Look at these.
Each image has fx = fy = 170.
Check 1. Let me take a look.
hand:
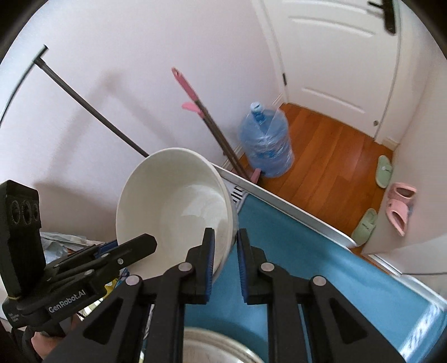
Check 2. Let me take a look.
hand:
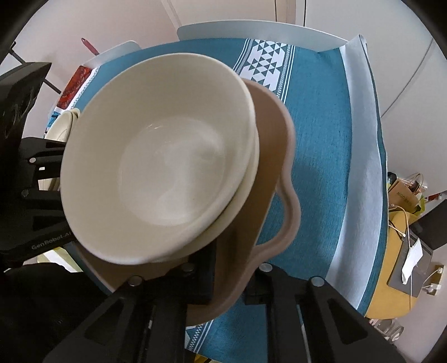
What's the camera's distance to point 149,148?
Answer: 4.1 in or so.
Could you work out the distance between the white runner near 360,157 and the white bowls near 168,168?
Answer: Roughly 5.0 in in a straight line.
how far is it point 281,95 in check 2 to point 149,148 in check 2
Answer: Close to 4.9 in.
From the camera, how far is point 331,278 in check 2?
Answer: Its depth is about 3.6 in.
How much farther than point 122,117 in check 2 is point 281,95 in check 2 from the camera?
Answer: Point 281,95 in check 2 is 1.9 in farther back.
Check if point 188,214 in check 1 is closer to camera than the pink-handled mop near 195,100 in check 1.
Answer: Yes.
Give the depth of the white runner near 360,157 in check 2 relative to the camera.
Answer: Somewhere near 3.4 in.
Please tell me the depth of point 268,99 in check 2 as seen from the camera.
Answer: About 2.8 in from the camera.
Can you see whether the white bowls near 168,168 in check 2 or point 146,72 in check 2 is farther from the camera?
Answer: the white bowls near 168,168 in check 2
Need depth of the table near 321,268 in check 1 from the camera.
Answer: Close to 6.2 in.
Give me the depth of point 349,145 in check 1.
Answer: 32.4 in from the camera.
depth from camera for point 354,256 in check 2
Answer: 3.0 in or so.
